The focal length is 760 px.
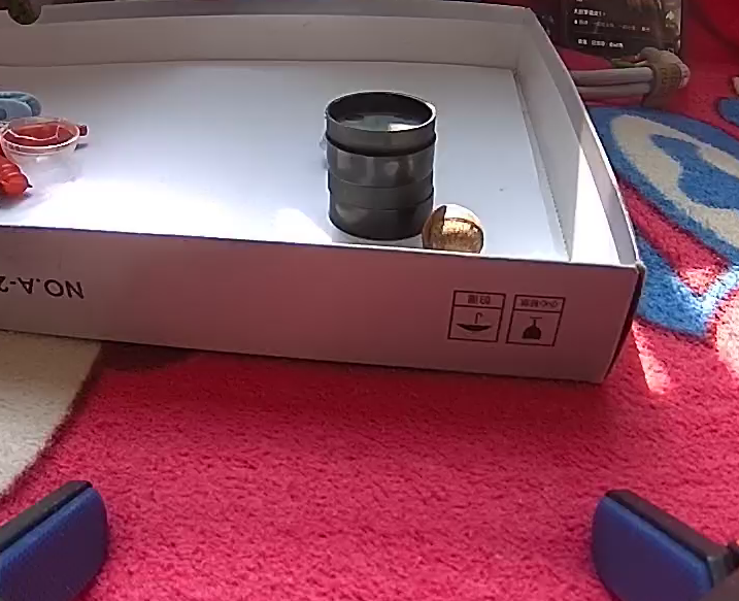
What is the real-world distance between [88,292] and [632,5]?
0.365 m

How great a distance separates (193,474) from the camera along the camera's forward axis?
0.527 feet

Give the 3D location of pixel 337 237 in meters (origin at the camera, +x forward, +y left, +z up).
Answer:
(0.238, 0.010, 0.020)

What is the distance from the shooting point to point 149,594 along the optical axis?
5.36 inches

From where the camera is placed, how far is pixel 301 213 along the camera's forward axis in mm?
249

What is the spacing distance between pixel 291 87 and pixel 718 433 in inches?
9.43

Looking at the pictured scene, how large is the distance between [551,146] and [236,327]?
149 millimetres

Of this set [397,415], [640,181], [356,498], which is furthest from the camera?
[640,181]

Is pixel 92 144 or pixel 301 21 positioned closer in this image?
pixel 92 144

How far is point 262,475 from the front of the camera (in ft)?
0.532

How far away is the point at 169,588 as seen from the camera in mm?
137

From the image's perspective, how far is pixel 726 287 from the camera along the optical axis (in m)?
0.223

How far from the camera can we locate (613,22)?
1.362ft

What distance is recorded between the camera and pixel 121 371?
18.6cm

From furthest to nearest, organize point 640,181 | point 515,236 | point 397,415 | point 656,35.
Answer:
1. point 656,35
2. point 640,181
3. point 515,236
4. point 397,415

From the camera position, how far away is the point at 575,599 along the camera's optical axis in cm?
13.9

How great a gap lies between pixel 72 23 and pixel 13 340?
0.240m

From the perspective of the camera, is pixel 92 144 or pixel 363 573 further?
pixel 92 144

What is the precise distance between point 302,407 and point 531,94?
0.204 meters

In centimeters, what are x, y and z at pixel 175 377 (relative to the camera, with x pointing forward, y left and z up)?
(18.5, 4.8, -1.9)

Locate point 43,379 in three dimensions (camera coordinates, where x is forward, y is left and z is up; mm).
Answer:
(180, 82, -20)

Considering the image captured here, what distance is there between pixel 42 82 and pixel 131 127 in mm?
87
